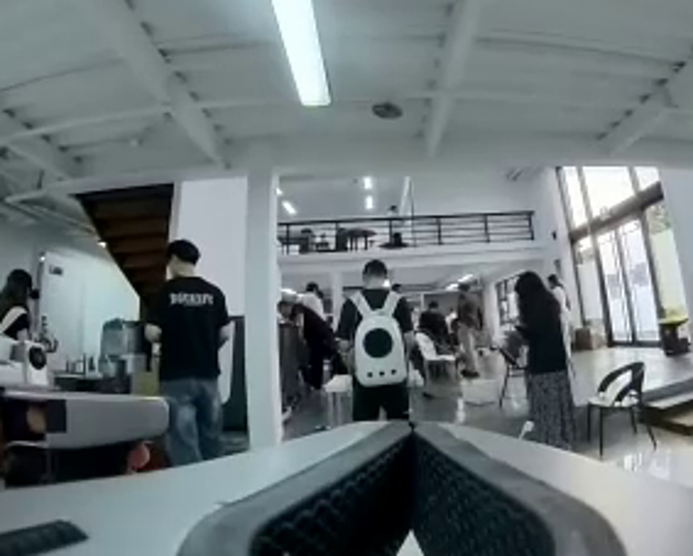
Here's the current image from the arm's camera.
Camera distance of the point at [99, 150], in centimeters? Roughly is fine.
336
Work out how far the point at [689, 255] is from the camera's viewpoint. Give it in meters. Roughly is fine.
3.70
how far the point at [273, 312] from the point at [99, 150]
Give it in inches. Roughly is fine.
95
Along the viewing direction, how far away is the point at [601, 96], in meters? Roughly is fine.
2.41
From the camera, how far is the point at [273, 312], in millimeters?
3156
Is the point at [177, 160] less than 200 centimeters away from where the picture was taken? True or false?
False.
